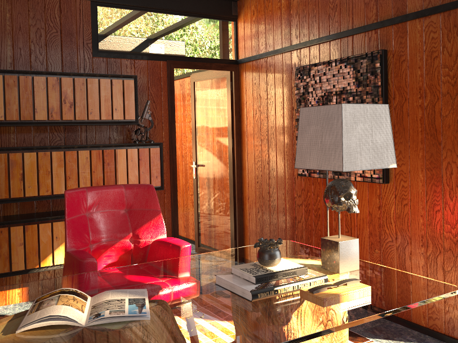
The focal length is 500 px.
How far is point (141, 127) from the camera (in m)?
4.031
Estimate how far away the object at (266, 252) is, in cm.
207.5
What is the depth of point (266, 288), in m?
2.024
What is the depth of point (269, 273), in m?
2.045
